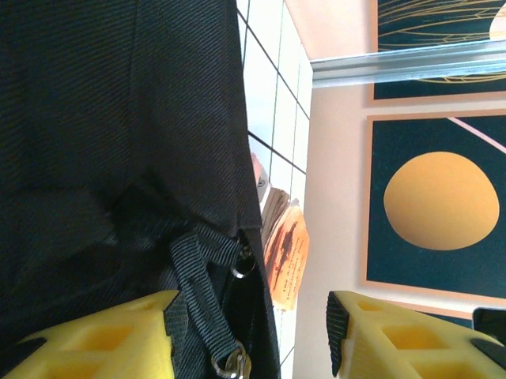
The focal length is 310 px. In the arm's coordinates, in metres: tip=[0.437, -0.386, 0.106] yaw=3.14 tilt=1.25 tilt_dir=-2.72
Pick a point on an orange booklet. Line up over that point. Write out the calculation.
Orange booklet: pixel (286, 253)
Spot straight below the gripper: (43, 271)
Offset right in the image ≈ 0.279 m
Offset up in the image ≈ -0.058 m (measured in the arm's xy plane; from this camera angle, the point appears above the landing spot)
Image right, in the arm's axes = (cos(yaw), sin(yaw)) = (cos(3.14), sin(3.14)) = (-1.000, 0.002)
Image up, in the arm's axes = (-sin(yaw), cos(yaw)) = (-0.002, -1.000)
Move = offset right × image right + offset up × image up = 0.279 × (-1.000, 0.002) + (-0.058) × (-0.002, -1.000) = (-0.279, 0.059) m
Goal = tip + move = (0.437, -0.386) + (-0.279, 0.059) = (0.158, -0.327) m
Distance to move = √((-0.279)² + 0.059²) = 0.285 m
Lined up already (within 0.02 m)? 0.285 ≥ 0.02, so no
